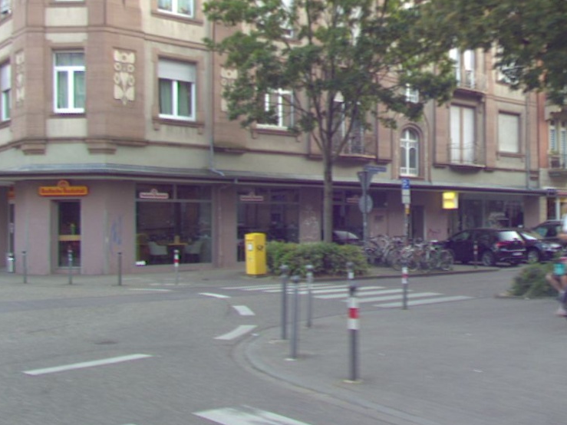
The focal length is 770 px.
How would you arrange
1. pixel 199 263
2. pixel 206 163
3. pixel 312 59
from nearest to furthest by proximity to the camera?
pixel 312 59, pixel 206 163, pixel 199 263

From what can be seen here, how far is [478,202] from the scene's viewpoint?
42.0 meters

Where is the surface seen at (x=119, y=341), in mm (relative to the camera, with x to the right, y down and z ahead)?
(-2158, 1690, 10688)

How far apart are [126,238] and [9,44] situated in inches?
306

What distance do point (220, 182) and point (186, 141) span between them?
1.94 meters

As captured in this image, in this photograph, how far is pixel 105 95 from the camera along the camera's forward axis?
2543 cm

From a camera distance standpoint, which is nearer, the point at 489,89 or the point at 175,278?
the point at 175,278

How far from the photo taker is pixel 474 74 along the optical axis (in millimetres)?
35796

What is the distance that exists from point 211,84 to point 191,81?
0.70 metres

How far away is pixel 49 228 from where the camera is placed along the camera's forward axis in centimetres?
2573

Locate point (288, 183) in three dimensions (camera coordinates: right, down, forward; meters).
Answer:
(0.26, -1.02, 28.19)

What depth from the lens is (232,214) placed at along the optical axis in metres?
28.0

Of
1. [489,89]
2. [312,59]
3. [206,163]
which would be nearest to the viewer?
[312,59]

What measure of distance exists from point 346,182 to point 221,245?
6.38 m

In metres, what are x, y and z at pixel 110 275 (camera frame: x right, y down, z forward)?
(-5.39, 1.96, 25.37)

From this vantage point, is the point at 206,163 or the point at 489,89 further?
the point at 489,89

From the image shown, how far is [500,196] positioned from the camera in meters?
37.0

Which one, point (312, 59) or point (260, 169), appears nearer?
point (312, 59)

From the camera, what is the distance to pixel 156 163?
1044 inches

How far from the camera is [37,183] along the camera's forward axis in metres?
25.7

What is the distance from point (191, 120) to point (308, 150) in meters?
4.99

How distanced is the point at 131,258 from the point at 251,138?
629 centimetres

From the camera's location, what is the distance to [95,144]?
83.3ft
